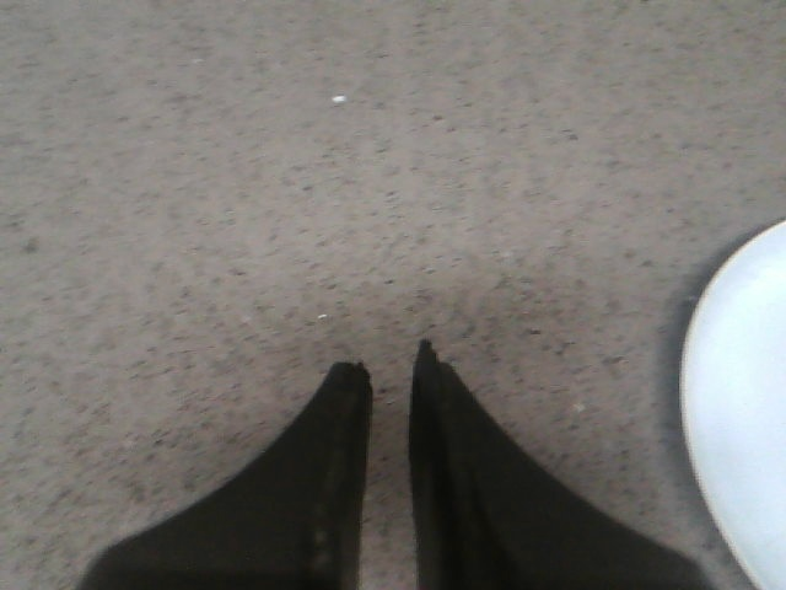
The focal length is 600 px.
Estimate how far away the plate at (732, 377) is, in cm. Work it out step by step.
Real size: about 10.7 cm
Edge pixels: (733, 256), (733, 551)
Apparent size = 551 - 256 = 295 px
Depth = focal length * real size / apparent size = 600 * 10.7 / 295 = 21.8 cm
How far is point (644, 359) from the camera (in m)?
0.247
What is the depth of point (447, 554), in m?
0.081
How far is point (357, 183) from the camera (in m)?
0.280
